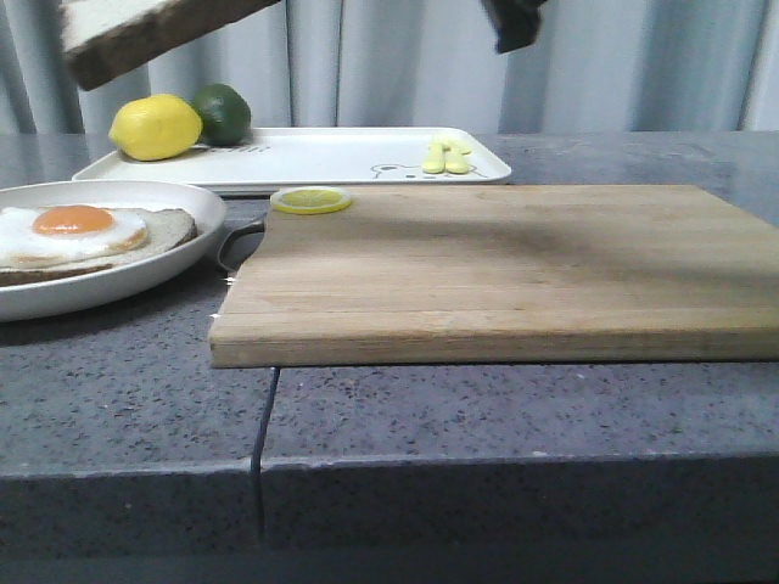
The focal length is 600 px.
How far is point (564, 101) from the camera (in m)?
0.851
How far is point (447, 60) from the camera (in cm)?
80.5
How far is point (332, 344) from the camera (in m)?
0.255
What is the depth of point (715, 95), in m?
0.794
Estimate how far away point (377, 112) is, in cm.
81.9
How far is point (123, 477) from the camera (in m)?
0.202
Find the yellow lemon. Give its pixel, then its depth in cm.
(153, 128), 58.6 cm
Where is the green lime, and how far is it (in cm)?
(225, 112), 65.0 cm
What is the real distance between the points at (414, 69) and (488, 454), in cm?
72.5
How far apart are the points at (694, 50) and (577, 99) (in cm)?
17.0
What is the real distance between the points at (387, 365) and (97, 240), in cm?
19.5
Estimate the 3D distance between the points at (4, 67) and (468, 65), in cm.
61.9
